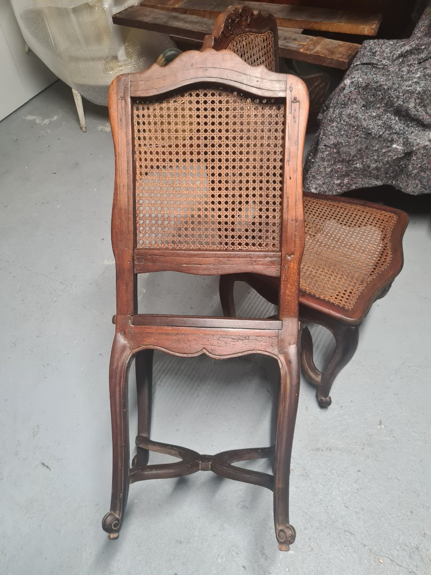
**Question:** Estimate the distance between the camera and the chair back post at (292, 208). Report lengths in feet. No need to be exact.
**Answer:** 4

**Question:** In this picture, how far from the camera is the wooden slat at (205, 26)? Report lengths in feet. No need to be exact.
**Answer:** 8

**Question:** Estimate depth: the spot at (264, 131). Report lengths in feet. No need to be exact.
**Answer:** 4

**Question:** How far off is the chair backrest frame at (124, 176) from whoever took this picture? Report lengths in feet. No need to be exact.
**Answer:** 4

